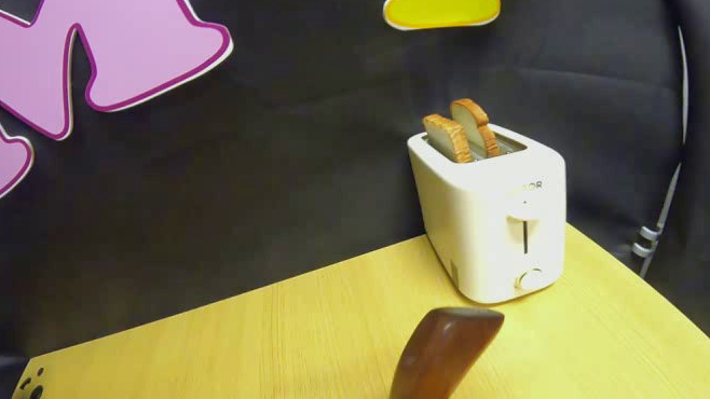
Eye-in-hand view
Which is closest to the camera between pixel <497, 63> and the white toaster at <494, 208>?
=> The white toaster at <494, 208>
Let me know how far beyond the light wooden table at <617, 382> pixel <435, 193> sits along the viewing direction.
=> 0.164 meters
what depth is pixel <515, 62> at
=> 0.391 meters
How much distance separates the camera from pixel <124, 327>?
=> 0.459 meters
